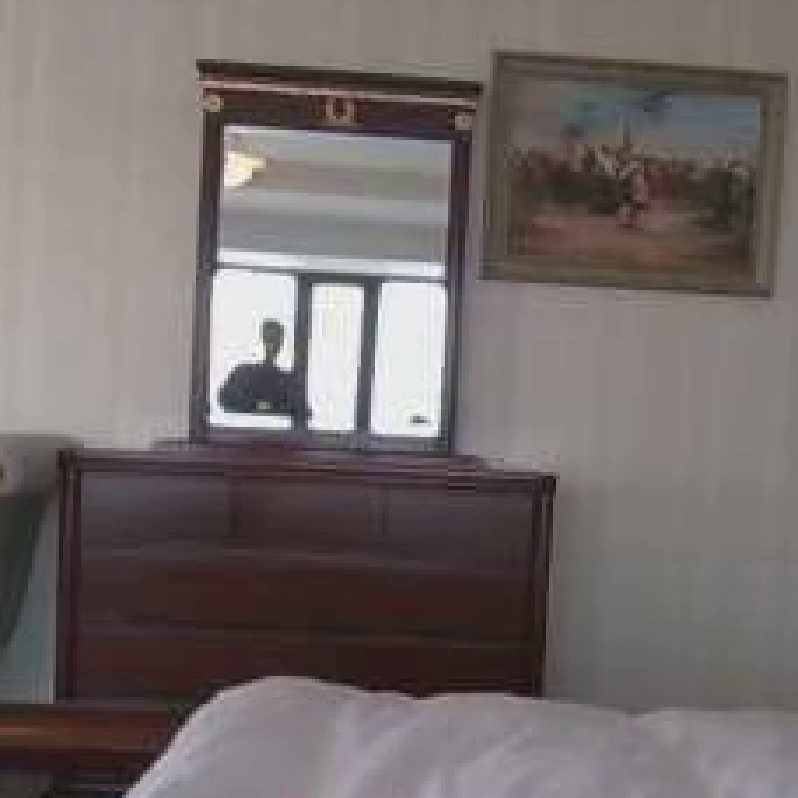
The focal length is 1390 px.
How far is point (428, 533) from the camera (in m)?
3.301
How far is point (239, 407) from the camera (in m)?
3.681
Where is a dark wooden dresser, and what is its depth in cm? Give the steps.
Location: (218, 568)
Endpoints: (61, 574), (547, 574)
Apparent size = 547 - 61 = 486 px
Real size ≈ 114.2 cm
Depth = focal length * real size / apparent size = 1390 * 114.2 / 486 = 326.6 cm
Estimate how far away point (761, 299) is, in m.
3.845
